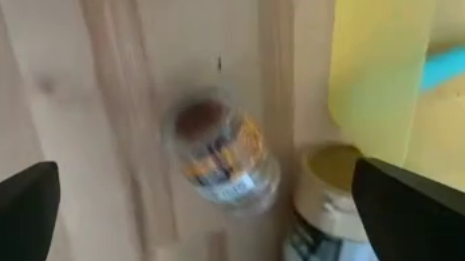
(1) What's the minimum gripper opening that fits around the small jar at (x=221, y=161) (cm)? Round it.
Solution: about 4 cm
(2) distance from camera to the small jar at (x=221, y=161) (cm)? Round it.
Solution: about 19 cm
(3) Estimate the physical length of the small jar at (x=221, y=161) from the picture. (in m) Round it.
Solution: about 0.07 m
